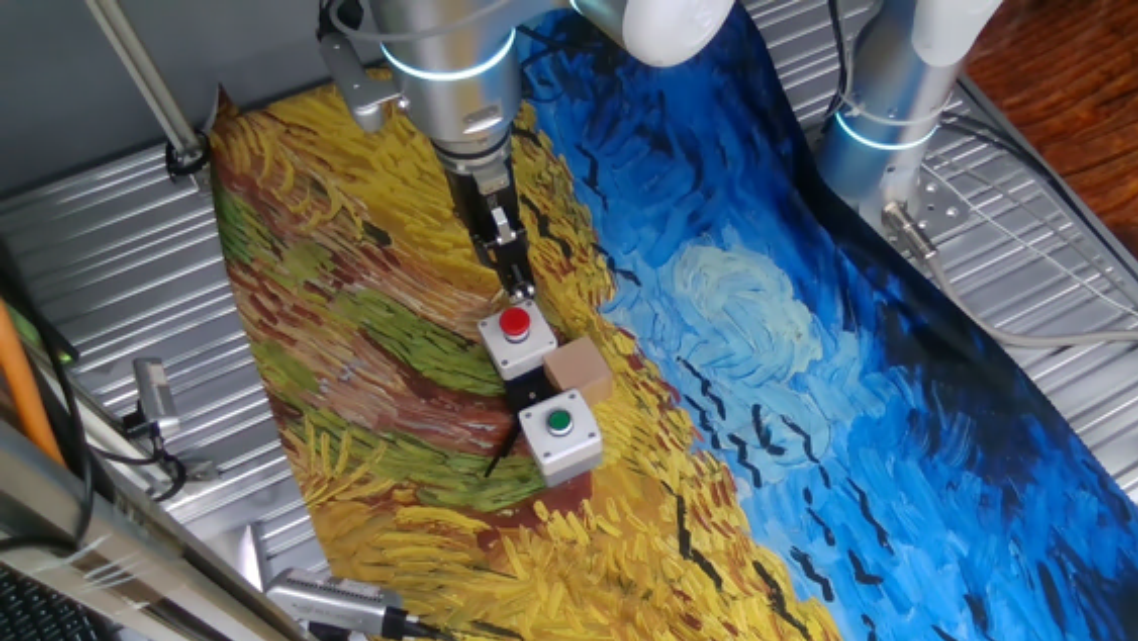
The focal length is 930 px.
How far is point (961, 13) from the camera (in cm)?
89.9
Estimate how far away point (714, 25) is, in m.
0.656
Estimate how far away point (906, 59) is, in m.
0.963
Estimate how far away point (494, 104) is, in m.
0.720
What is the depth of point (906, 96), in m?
1.005
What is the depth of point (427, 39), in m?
0.644
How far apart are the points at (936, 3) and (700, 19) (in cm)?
35.2
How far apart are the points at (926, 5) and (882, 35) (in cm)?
8.6
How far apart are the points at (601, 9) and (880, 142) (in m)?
0.530
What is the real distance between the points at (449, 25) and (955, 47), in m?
0.557
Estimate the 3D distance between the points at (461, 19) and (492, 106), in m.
0.092
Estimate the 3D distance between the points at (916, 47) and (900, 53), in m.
0.021
